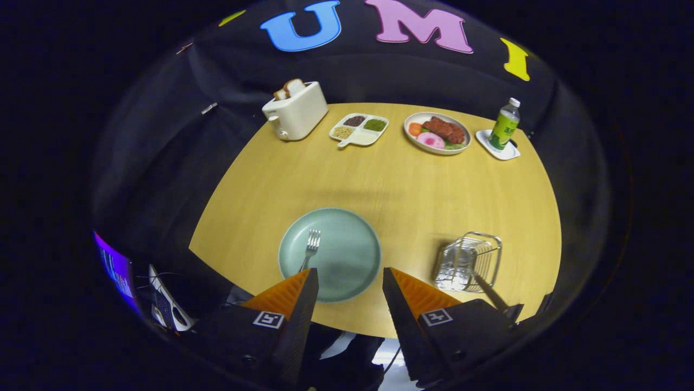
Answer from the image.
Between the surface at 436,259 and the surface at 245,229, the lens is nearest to the surface at 436,259.
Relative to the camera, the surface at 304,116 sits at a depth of 50.1cm.
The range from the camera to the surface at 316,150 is 51.4cm.
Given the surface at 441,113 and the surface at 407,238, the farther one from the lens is the surface at 441,113.
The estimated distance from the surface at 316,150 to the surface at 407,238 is 38.6cm.
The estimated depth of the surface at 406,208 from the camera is 35.7cm.
